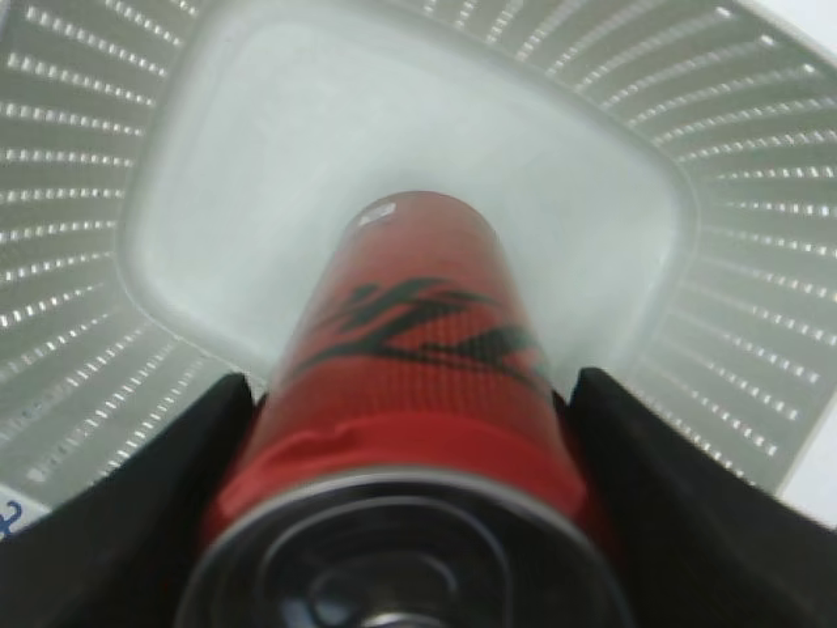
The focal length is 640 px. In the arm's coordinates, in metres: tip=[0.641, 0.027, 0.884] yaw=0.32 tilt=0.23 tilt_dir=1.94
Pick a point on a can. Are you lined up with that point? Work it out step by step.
Can: at (425, 340)
Spot straight below the gripper: (414, 424)
Offset right in the picture ≈ 0.002 m
Offset up in the picture ≈ 0.025 m
Picture right, in the arm's axes = (cos(yaw), sin(yaw)) = (cos(0.32), sin(0.32)) = (0.949, 0.315)
Picture up, in the arm's axes = (-sin(yaw), cos(yaw)) = (-0.315, 0.949)
Move = offset right · picture right + offset up · picture up = 0.002 · (0.949, 0.315) + 0.025 · (-0.315, 0.949) = (-0.006, 0.024) m
Target = tip + move = (0.641, 0.027) + (-0.006, 0.024) = (0.635, 0.051) m
Distance to move = √((-0.006)² + 0.024²) = 0.025 m
Lined up (within 0.02 m)? 0.025 ≥ 0.02, so no
